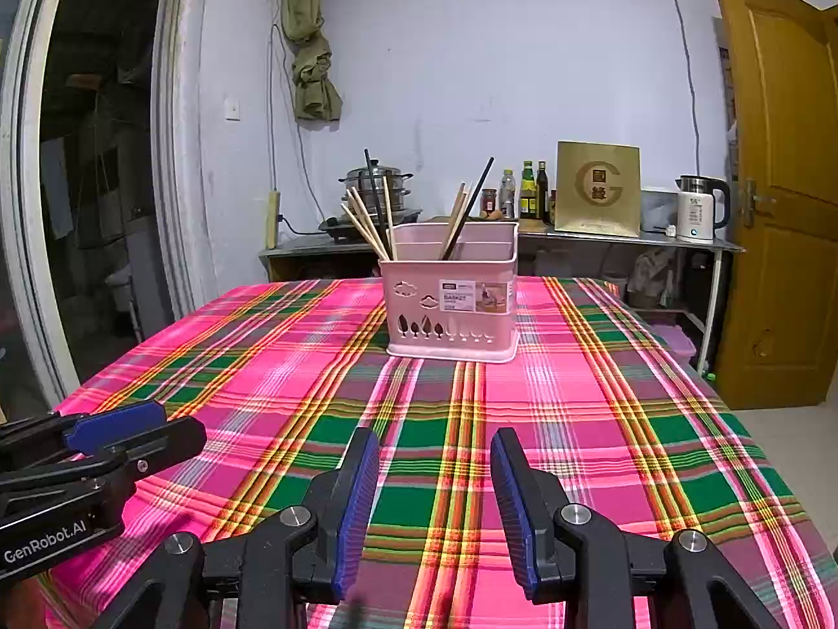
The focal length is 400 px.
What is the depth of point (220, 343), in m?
0.516
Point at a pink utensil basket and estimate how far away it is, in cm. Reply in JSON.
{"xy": [453, 307], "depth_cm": 41.4}
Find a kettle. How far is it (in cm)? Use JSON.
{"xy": [697, 226], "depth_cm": 109.5}
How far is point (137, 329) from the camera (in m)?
1.938
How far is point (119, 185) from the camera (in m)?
2.114
